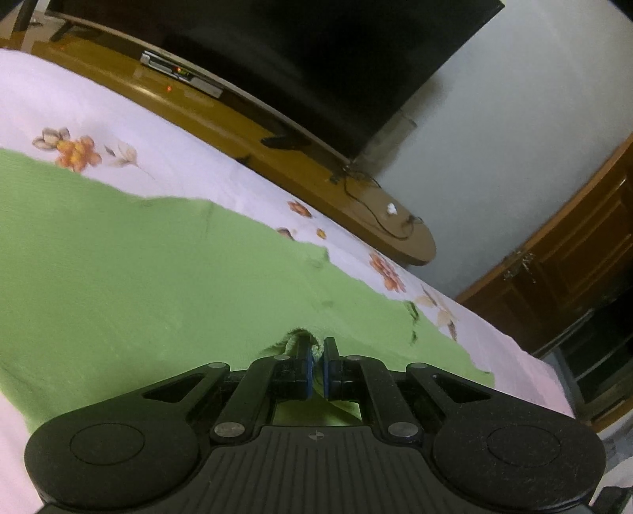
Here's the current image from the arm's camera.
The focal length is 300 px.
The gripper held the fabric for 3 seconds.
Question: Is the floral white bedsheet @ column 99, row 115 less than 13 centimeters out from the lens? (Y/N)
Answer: N

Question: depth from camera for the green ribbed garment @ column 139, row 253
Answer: Around 16.9 centimeters.

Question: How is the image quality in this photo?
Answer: Somewhat soft and hazy

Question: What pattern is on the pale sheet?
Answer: It has a floral pattern with orange and brownish flowers.

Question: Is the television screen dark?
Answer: Yes, the television screen is dark.

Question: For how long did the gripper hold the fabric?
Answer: The gripper held the fabric for 3 seconds.

